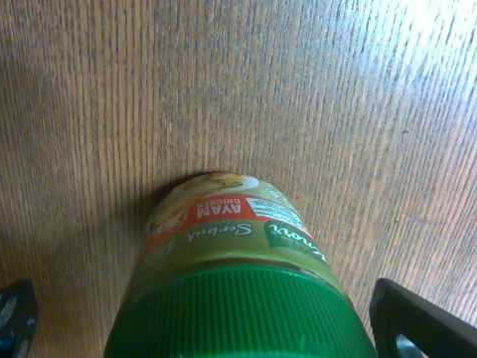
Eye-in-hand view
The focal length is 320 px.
| horizontal and vertical gripper correction for the green-lidded jar at (230, 224) | right 0 inches, up 1 inch |
